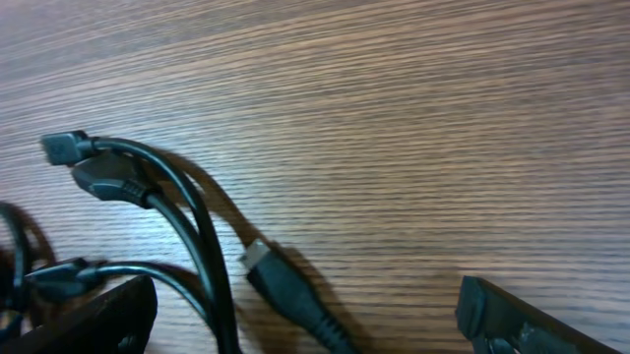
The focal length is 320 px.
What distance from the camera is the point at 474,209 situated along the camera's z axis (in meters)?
0.104

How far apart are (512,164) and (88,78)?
7.73 inches

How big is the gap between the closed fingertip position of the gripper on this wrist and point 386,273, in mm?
28

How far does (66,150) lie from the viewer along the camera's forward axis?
14.8 centimetres

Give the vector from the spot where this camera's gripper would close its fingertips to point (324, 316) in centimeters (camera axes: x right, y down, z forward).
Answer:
(0.4, 1.2, 1.2)

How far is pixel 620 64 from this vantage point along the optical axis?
10.2cm

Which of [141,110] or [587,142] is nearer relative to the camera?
[587,142]

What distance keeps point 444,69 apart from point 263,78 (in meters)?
0.072

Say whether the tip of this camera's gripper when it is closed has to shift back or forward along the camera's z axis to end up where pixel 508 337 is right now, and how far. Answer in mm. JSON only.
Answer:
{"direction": "back", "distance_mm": 20}

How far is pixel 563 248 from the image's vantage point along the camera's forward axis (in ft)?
0.313

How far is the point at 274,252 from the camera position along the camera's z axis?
0.117 m

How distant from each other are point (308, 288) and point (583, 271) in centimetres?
8.3

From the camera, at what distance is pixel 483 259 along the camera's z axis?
100 millimetres

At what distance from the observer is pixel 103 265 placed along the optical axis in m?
0.132

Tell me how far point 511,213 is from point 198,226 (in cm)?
10.7

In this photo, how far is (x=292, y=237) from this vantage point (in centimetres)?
11.8

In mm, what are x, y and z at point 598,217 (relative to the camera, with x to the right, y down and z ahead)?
(86, 13, 95)

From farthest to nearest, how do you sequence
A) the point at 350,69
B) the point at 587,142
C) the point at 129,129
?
the point at 129,129, the point at 350,69, the point at 587,142

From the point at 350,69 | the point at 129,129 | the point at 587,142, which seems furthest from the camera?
the point at 129,129

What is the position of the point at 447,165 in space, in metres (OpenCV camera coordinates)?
(0.047, -0.004, 0.109)

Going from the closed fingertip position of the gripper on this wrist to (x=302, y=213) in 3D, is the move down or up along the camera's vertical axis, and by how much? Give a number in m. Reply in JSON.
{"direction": "up", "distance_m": 0.021}

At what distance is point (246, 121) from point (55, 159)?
0.098m

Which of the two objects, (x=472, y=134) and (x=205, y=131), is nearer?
(x=472, y=134)

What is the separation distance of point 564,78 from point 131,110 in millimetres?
176

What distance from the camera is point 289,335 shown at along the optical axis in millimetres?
110

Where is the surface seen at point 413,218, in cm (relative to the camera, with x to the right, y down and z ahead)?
(3.5, 1.4, 10.8)

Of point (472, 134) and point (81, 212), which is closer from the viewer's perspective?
point (472, 134)
